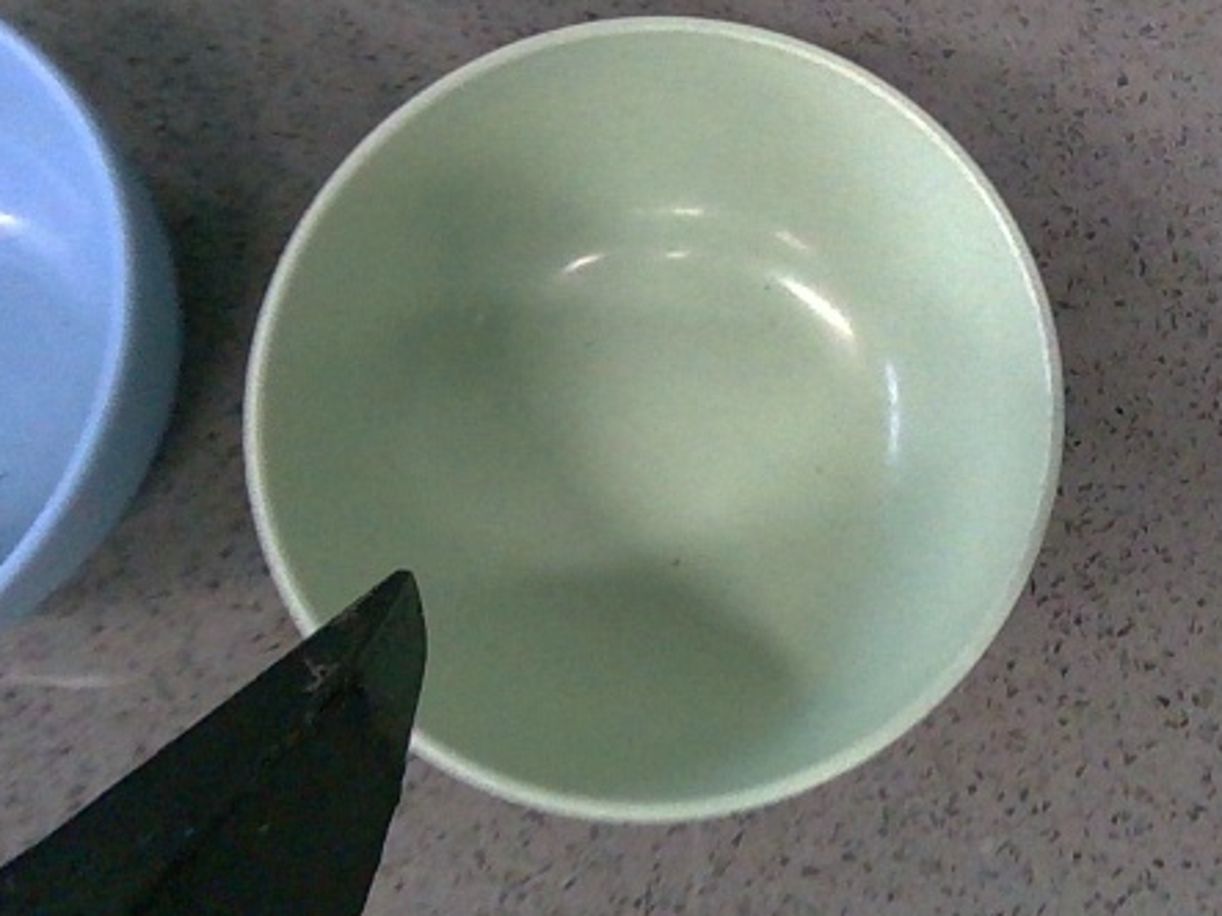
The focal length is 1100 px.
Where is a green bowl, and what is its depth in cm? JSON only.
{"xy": [657, 343], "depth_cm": 23.1}
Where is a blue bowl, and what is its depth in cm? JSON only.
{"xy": [31, 335], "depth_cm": 23.1}
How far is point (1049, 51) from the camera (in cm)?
25.0
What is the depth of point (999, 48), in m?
0.250
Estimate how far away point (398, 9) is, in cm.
24.9
